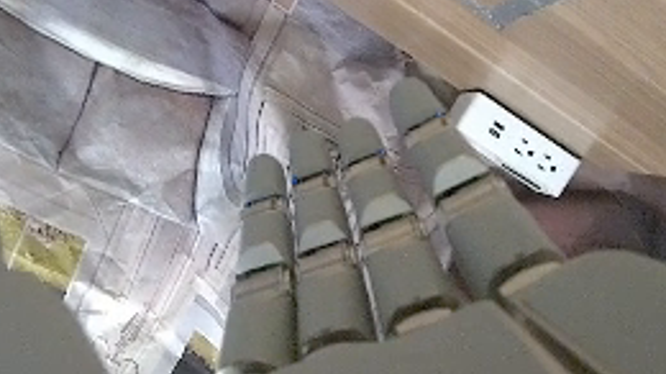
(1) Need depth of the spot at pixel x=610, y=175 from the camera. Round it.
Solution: around 28 inches
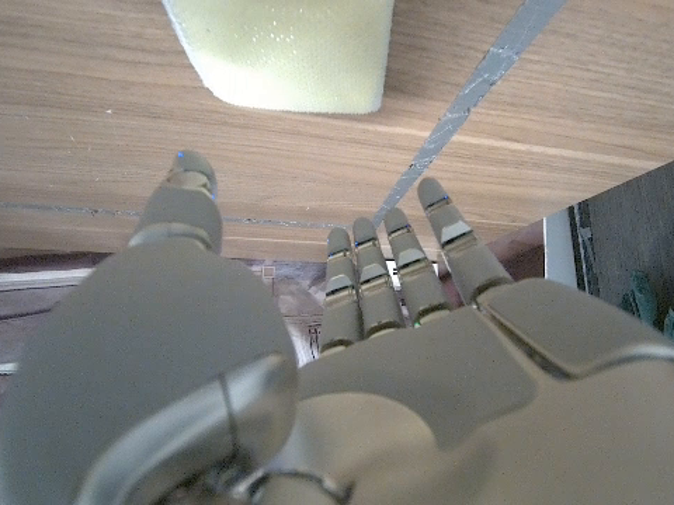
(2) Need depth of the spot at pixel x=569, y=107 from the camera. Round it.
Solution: around 8 inches
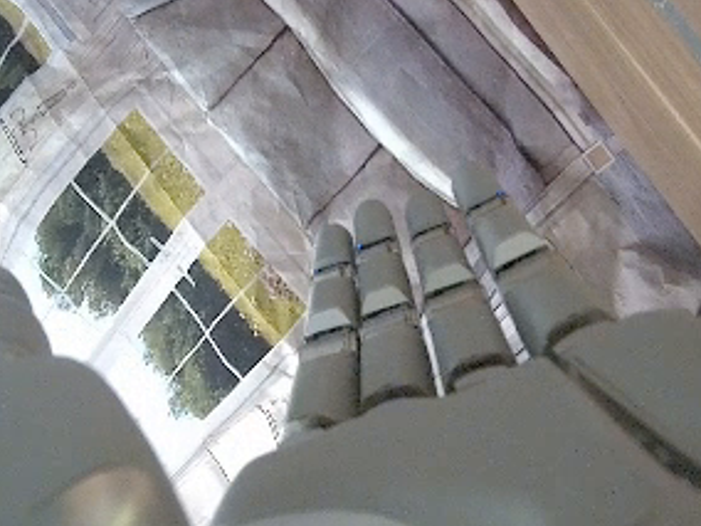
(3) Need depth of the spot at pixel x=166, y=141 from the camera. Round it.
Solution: around 28 inches
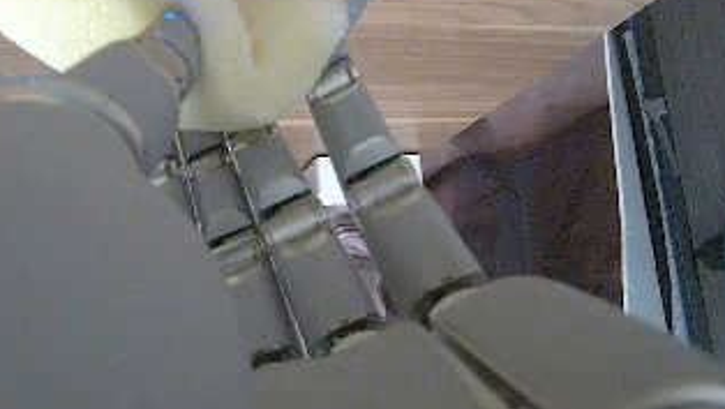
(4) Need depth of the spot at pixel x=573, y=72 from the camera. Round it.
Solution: around 32 inches
